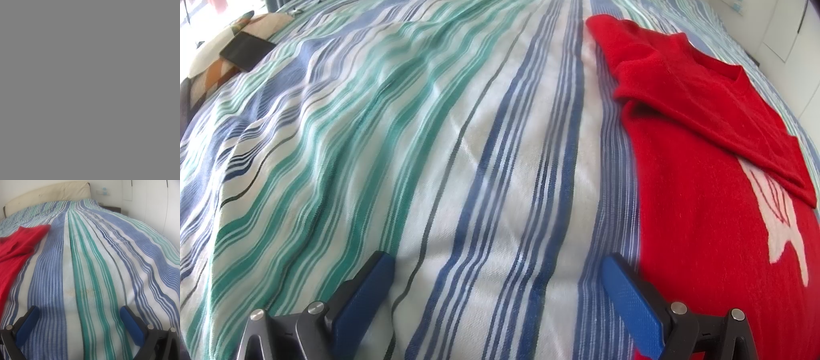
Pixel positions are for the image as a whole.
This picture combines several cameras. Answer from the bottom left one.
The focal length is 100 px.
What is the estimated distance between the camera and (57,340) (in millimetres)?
62

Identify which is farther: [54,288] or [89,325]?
[54,288]

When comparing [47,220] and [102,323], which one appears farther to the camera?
[47,220]

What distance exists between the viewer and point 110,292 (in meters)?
0.101

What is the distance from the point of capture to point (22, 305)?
0.276ft

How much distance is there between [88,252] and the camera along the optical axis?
0.164m

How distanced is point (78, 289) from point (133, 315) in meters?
0.065

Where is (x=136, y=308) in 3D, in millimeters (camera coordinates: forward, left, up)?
(87, -50, -39)

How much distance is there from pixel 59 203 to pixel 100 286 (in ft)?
4.795

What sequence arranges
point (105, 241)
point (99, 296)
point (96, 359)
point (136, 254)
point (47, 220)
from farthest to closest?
point (47, 220), point (105, 241), point (136, 254), point (99, 296), point (96, 359)

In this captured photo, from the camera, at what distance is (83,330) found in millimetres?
71

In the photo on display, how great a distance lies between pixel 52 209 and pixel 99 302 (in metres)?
1.342

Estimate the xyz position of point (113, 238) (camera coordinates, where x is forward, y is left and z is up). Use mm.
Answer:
(199, -53, 69)

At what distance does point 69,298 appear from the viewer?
0.095 m

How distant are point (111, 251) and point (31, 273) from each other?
0.136 metres

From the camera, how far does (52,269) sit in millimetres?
129

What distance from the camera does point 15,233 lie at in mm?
287
